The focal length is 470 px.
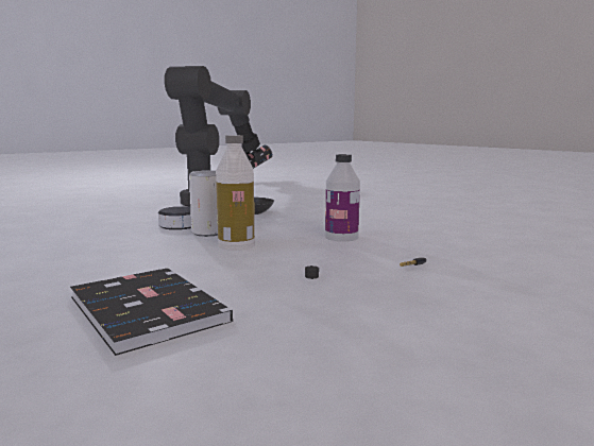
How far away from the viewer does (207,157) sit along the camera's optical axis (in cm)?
121.7

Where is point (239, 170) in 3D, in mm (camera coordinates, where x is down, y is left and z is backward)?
(-89, 97, -787)

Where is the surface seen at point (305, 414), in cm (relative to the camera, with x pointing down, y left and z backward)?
(14.9, -0.7, -36.4)

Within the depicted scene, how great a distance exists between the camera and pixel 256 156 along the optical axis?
159.6 centimetres

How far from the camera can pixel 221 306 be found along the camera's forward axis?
535 mm

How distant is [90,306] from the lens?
0.54 metres

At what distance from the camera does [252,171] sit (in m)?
0.81

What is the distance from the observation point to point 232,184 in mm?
788

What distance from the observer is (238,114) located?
151.1 cm

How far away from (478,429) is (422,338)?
0.482 ft

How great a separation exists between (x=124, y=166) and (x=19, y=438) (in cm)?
202.3

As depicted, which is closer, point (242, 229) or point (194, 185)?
point (242, 229)

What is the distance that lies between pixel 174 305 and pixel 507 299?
412 mm

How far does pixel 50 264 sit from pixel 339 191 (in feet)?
1.61

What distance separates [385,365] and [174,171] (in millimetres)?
1722

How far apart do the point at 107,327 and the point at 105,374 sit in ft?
0.23

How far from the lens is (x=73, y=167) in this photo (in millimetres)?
2161

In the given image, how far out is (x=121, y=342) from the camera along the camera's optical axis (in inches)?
18.03

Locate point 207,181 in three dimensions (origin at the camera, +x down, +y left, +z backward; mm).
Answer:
(-79, 168, -881)
